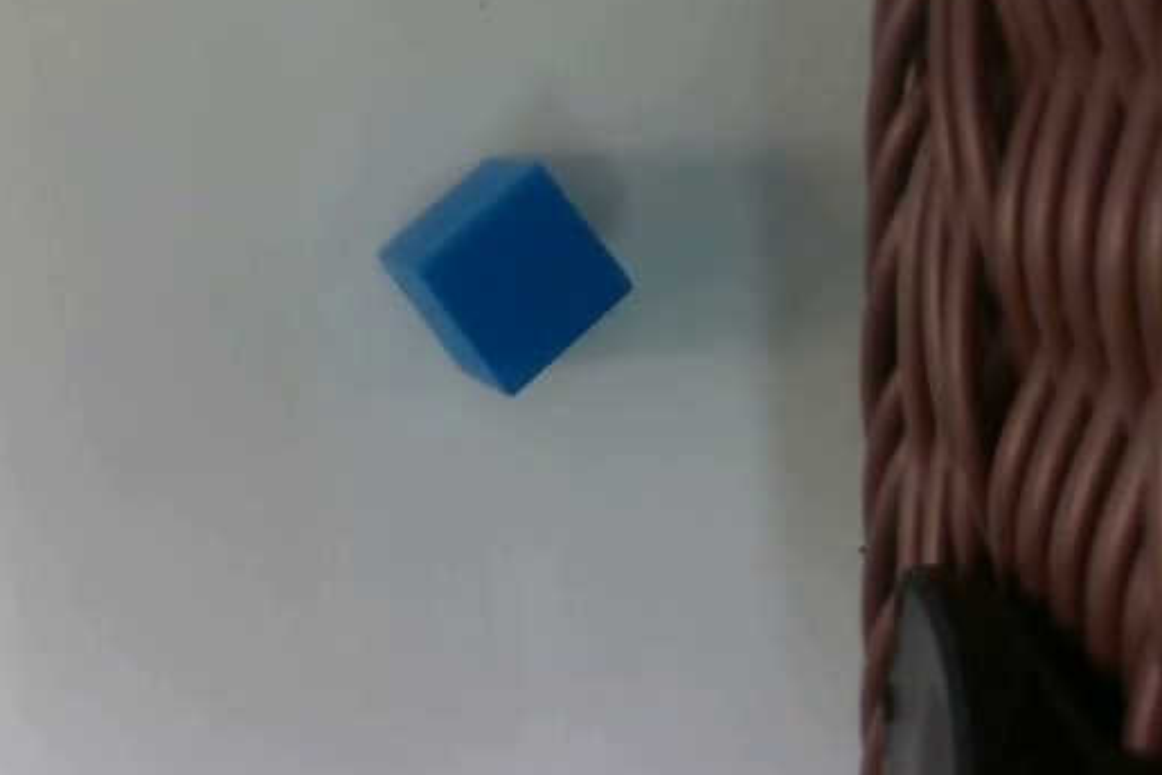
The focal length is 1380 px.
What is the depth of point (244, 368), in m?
0.254
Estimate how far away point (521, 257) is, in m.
0.245
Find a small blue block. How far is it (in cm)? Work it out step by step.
Pixel: (501, 266)
Edges: (444, 197), (568, 346)
Span in the image = sqrt((568 - 444)**2 + (346 - 197)**2) = 194 px
Physical span ~ 3.6 cm
Distance from the camera = focal length * physical span / span in the image = 1380 * 3.6 / 194 = 25.6 cm
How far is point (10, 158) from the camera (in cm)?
23.9
